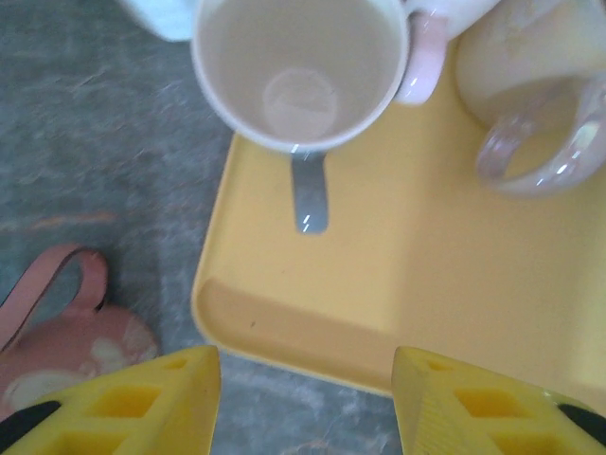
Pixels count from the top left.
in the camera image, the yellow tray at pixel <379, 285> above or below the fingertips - above
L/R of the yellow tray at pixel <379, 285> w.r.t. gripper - right
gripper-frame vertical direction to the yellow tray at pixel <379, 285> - down
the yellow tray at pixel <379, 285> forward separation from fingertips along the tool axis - 13.1 cm
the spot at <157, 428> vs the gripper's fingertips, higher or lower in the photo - lower
